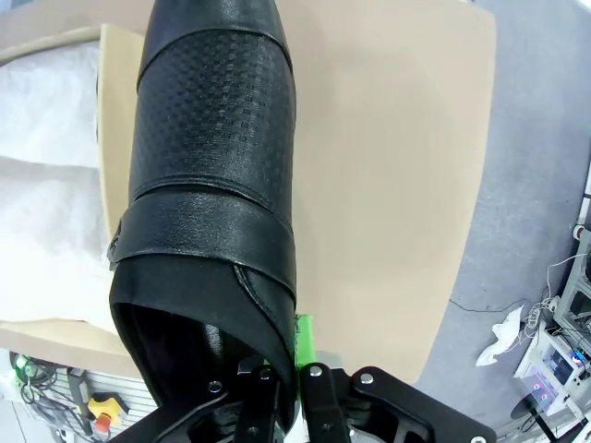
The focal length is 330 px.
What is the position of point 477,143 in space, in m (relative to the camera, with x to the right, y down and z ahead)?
(0.232, -0.113, 0.370)

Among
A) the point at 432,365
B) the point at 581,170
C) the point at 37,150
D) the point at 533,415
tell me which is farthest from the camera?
the point at 533,415

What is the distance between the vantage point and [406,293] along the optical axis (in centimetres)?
45.2

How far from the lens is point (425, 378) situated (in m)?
1.828

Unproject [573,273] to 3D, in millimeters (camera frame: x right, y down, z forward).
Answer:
(1627, 238, 1454)

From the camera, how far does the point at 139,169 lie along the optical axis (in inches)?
4.21

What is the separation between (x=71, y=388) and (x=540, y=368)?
2492 mm

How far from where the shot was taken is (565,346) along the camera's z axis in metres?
1.486

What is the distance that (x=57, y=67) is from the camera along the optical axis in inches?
9.18

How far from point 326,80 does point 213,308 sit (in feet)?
1.032

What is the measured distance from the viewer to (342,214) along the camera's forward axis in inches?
15.72

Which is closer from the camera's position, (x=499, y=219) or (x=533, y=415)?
(x=499, y=219)

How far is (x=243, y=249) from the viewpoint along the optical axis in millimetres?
98

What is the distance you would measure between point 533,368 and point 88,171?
2.636 metres

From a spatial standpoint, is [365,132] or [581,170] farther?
[581,170]

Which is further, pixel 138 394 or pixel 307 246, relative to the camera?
pixel 138 394

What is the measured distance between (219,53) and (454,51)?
341 millimetres

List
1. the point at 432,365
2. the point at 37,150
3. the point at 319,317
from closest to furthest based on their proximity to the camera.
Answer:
the point at 37,150
the point at 319,317
the point at 432,365

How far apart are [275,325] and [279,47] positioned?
106 mm

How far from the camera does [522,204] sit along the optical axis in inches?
54.75

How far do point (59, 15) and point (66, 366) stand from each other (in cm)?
76.4

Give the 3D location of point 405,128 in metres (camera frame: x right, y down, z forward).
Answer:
(0.129, -0.120, 0.361)

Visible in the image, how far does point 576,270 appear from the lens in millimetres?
1434
